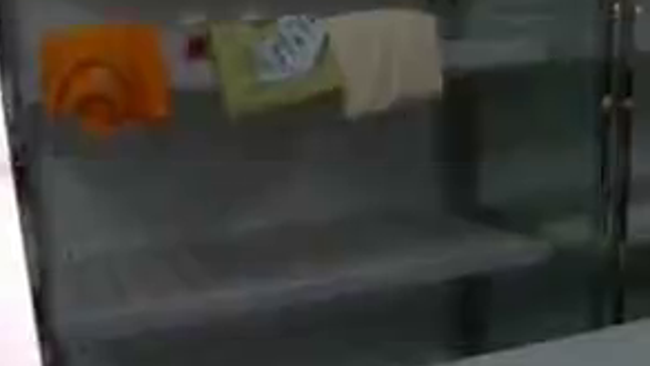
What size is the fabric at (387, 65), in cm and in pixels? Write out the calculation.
Physical size ~ 15.3 cm
Endpoints: (379, 10), (394, 105)
Size in pixels = sqrt((394 - 379)**2 + (105 - 10)**2) = 96 px
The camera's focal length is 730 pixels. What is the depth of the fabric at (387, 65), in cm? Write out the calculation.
Depth = focal length * physical size / size in pixels = 730 * 15.3 / 96 = 116.3 cm
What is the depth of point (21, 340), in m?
1.682
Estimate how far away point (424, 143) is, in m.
1.650
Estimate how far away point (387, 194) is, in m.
1.653
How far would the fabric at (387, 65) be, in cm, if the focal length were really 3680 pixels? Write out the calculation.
Depth = focal length * physical size / size in pixels = 3680 * 15.3 / 96 = 586.5 cm
